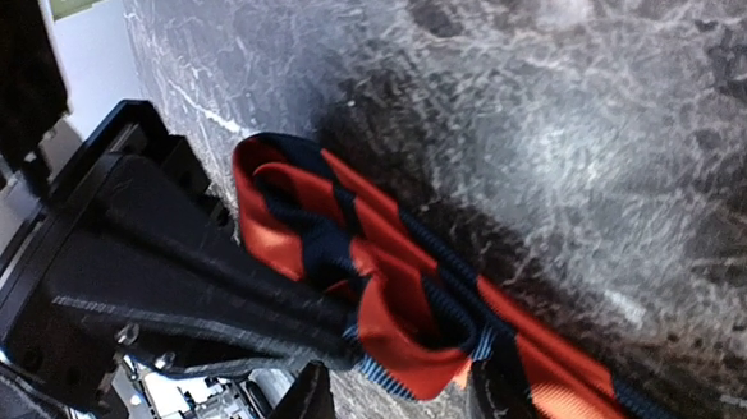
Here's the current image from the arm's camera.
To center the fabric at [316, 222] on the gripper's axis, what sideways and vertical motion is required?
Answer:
left 2.2 cm and up 2.3 cm
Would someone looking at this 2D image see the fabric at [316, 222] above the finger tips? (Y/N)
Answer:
Y
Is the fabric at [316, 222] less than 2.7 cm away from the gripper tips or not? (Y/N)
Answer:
N
